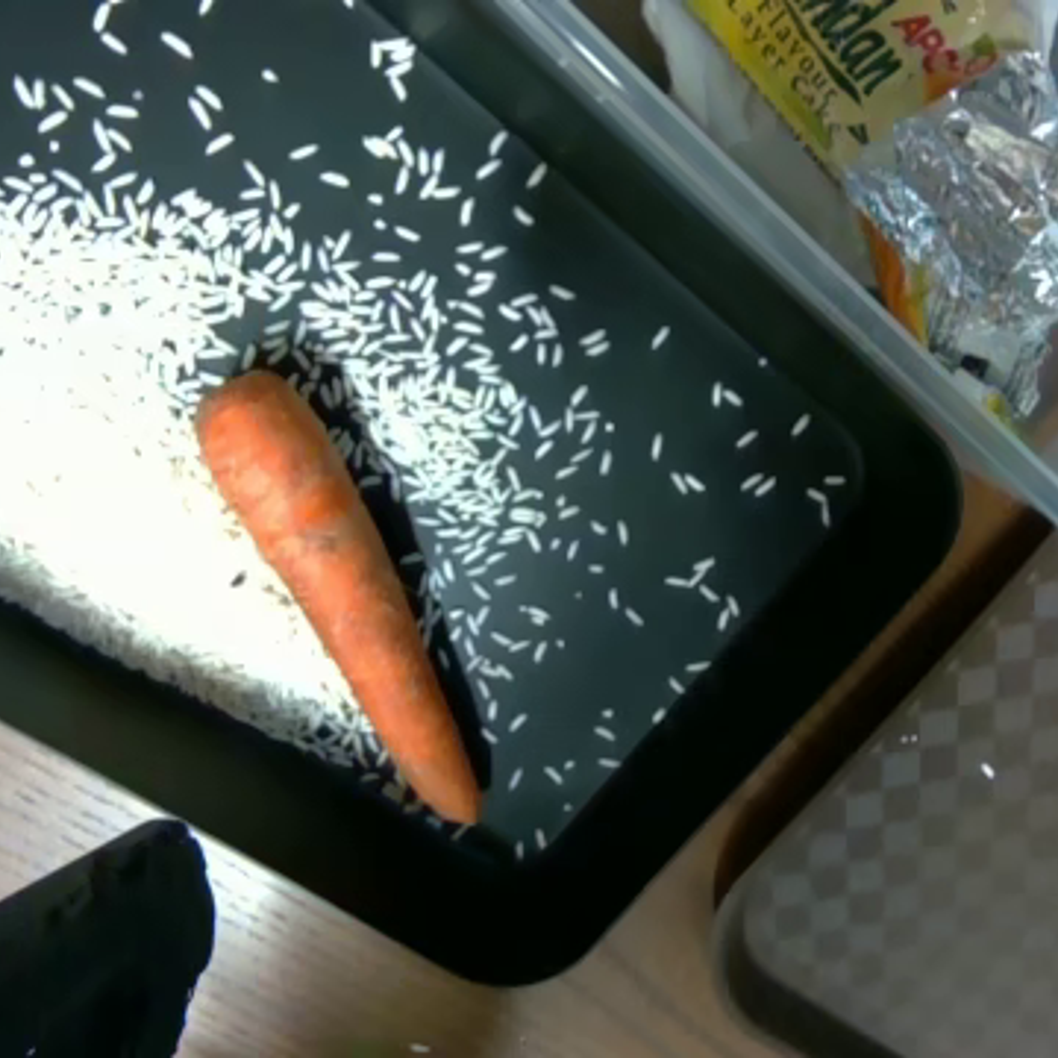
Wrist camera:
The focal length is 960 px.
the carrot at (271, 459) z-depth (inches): 8.6
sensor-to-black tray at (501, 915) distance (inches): 10.9
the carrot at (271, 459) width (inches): 0.9
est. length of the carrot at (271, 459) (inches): 5.3
